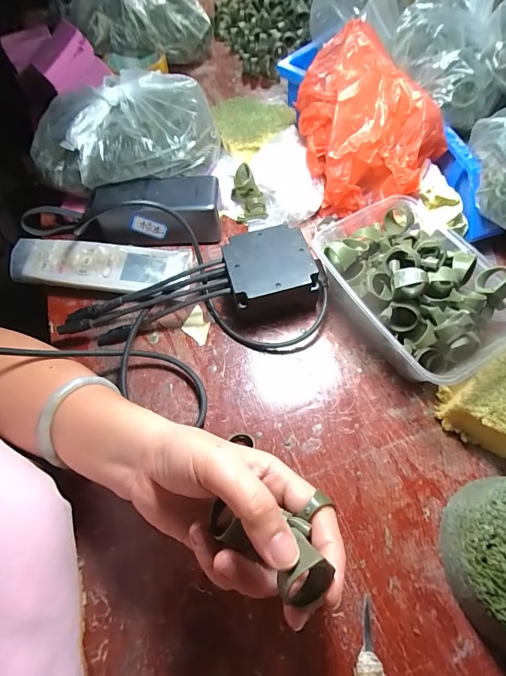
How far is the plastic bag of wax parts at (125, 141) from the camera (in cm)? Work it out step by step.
Opposite edges: (30, 152), (213, 118)
Actual size ≈ 19.5 cm
Size in the image = √((213 − 30)² + (152 − 118)²) = 186 px
Focal length ≈ 360 px
Distance = focal length × actual size ÷ size in the image = 360 × 19.5 ÷ 186 = 37.7 cm
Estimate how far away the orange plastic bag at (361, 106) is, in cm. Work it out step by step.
Opposite edges: (352, 18), (405, 194)
Actual size ≈ 17.8 cm
Size in the image = √((405 − 352)² + (194 − 18)²) = 184 px
Distance = focal length × actual size ÷ size in the image = 360 × 17.8 ÷ 184 = 34.8 cm
